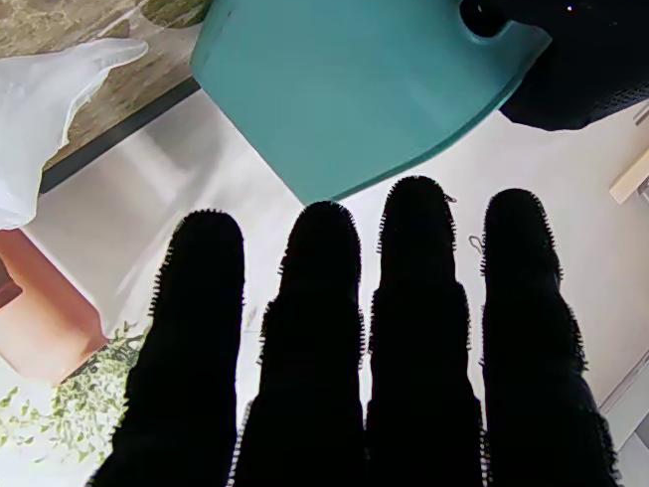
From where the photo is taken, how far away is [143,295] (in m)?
0.592

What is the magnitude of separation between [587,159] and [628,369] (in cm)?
28.5

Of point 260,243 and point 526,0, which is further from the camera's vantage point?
point 260,243

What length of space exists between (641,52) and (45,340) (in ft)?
1.834

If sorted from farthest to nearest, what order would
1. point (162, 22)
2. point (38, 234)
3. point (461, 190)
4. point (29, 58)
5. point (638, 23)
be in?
point (461, 190) → point (38, 234) → point (162, 22) → point (29, 58) → point (638, 23)

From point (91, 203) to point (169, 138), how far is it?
9.6cm

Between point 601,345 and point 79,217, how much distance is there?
621 millimetres

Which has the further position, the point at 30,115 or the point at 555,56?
the point at 30,115

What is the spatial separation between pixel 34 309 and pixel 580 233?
2.022ft

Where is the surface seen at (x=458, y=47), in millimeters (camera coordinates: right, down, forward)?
(66, -98, 257)

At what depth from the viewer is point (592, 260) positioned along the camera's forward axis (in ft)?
2.216

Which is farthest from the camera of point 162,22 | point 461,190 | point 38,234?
point 461,190

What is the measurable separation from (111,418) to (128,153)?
0.262 m

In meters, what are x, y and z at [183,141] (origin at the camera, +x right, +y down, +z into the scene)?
(-0.143, -0.108, 0.598)

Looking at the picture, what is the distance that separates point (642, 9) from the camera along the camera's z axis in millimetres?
209

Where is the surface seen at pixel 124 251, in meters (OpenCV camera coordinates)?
(-0.192, 0.006, 0.587)

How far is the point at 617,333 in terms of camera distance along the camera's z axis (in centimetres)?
67.3

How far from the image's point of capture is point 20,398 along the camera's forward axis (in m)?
0.570

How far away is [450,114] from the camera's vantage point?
0.869 feet

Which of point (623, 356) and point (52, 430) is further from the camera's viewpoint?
point (623, 356)

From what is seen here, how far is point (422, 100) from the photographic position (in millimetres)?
266

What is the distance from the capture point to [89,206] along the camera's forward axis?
1.897 ft

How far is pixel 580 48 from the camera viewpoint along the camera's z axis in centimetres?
22.3
